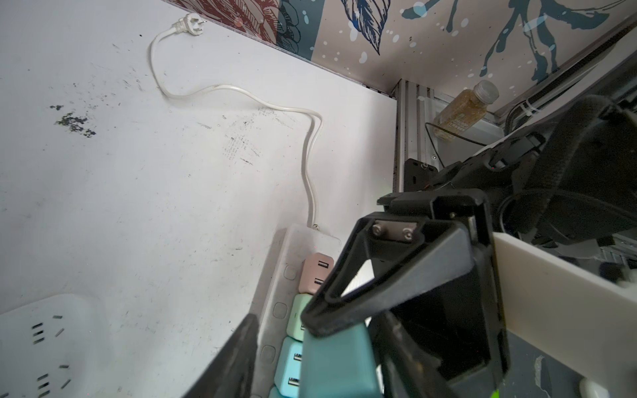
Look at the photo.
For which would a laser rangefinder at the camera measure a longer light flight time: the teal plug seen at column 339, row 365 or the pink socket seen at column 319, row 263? the pink socket
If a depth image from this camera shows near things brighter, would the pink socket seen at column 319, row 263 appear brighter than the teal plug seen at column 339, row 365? no
